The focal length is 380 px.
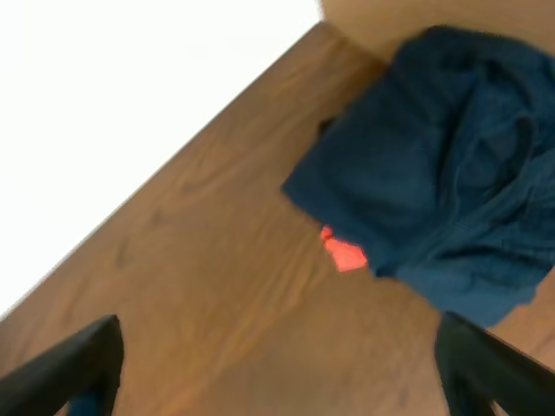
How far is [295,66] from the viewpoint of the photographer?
0.672 m

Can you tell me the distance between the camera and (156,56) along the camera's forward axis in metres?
0.535

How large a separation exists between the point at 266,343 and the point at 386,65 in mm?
475

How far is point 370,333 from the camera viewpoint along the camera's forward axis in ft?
1.589

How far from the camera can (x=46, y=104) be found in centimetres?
48.2

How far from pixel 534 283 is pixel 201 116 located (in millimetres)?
543

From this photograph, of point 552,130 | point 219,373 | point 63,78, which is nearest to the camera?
point 552,130

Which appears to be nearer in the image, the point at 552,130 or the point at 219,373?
the point at 552,130

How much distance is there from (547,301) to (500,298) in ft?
0.340

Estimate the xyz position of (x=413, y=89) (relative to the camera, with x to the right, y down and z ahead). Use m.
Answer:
(0.149, -0.130, 0.409)

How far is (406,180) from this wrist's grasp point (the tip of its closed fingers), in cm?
33.6

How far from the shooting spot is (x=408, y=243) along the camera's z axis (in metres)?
0.377

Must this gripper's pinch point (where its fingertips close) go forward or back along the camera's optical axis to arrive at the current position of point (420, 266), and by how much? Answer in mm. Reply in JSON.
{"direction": "forward", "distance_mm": 300}

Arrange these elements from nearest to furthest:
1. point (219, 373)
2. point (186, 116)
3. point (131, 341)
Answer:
point (219, 373) → point (131, 341) → point (186, 116)

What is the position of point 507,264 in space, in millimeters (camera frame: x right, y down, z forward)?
(225, 55, 366)

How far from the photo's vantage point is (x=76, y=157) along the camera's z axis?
1.839ft

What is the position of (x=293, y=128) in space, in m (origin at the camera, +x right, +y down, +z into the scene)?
(0.026, -0.133, 0.628)

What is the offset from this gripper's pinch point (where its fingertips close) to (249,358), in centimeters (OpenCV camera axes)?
(-3.9, 17.5, 42.6)

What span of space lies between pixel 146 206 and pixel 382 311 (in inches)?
17.05

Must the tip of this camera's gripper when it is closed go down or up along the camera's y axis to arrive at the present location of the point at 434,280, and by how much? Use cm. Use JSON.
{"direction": "down", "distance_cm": 4.3}

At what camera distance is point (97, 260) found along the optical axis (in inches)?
25.93

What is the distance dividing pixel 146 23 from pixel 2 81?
0.611 feet

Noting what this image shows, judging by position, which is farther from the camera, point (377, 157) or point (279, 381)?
point (279, 381)

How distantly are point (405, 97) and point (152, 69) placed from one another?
359 millimetres

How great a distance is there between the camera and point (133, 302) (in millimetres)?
608

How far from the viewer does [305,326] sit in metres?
0.512

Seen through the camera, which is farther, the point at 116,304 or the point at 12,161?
the point at 116,304
